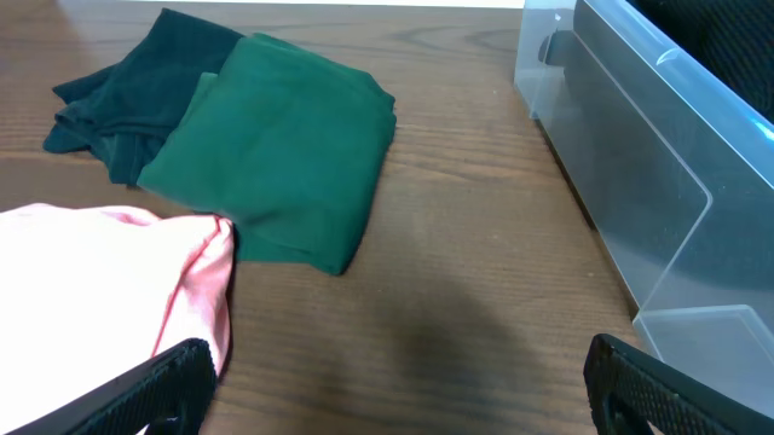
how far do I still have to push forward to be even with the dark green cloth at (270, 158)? 159 mm
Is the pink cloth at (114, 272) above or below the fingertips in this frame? Above
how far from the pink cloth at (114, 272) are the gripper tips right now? 177 mm
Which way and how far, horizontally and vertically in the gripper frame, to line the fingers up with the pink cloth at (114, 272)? Left by 142 mm and down by 41 mm
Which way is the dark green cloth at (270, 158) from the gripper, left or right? Left
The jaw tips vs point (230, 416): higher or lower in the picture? Higher
